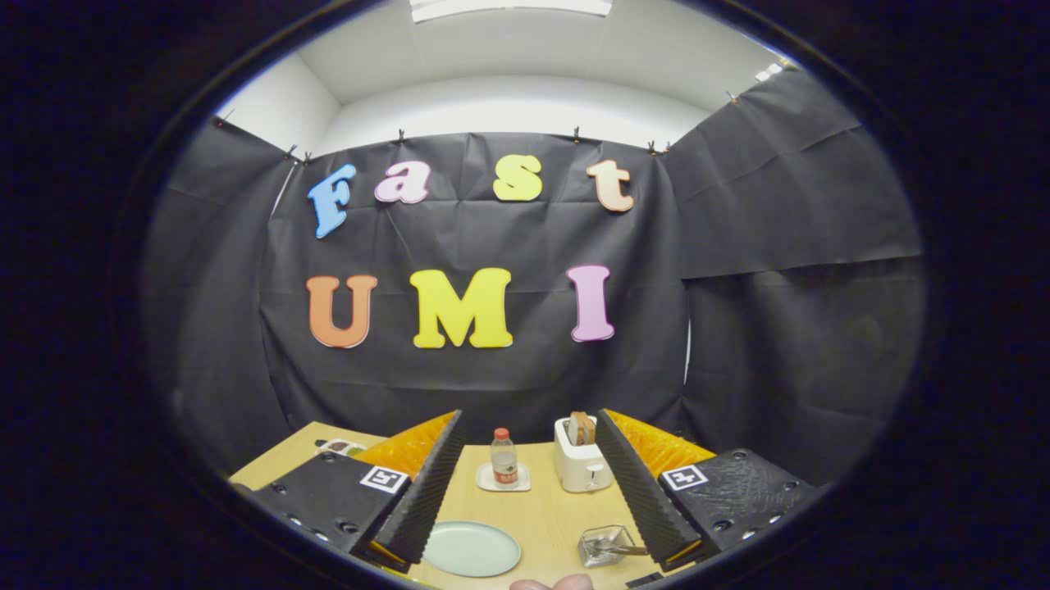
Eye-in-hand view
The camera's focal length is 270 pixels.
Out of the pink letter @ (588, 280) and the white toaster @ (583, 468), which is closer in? the white toaster
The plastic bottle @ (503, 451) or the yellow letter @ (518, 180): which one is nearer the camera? the plastic bottle
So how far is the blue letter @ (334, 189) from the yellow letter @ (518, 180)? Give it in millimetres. 846 millimeters
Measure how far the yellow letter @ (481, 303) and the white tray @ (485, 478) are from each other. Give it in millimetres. 628 millimeters
